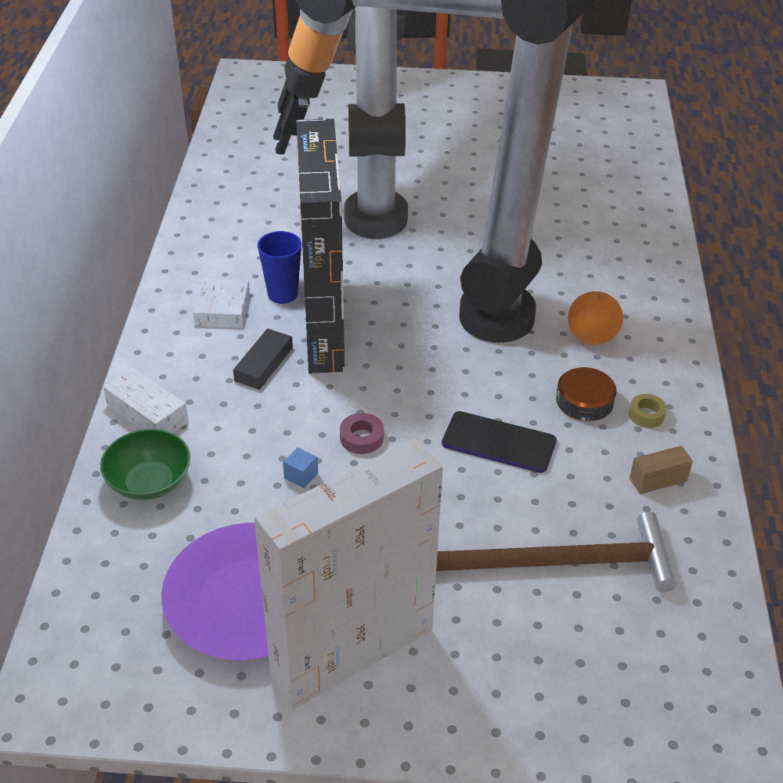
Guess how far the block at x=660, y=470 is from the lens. Close to 1.58 meters.
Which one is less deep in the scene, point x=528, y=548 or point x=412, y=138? That's point x=528, y=548.
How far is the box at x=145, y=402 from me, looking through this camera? Roughly 1.66 meters.
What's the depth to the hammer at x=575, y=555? About 1.50 meters.
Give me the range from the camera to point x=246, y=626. The camera is 1.43 meters from point x=246, y=626.
